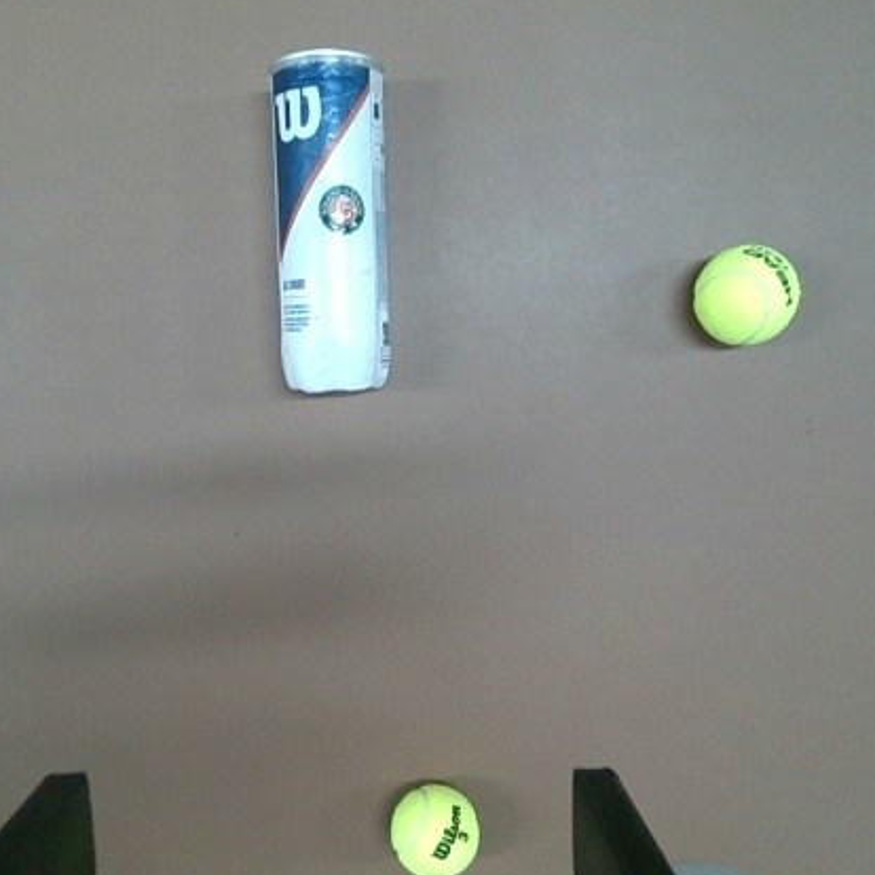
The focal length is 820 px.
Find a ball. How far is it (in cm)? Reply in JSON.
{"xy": [747, 292], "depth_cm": 53.6}
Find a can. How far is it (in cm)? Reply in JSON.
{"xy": [324, 89], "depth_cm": 50.0}
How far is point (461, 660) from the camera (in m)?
0.641
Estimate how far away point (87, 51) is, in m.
0.568
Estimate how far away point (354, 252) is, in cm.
52.3
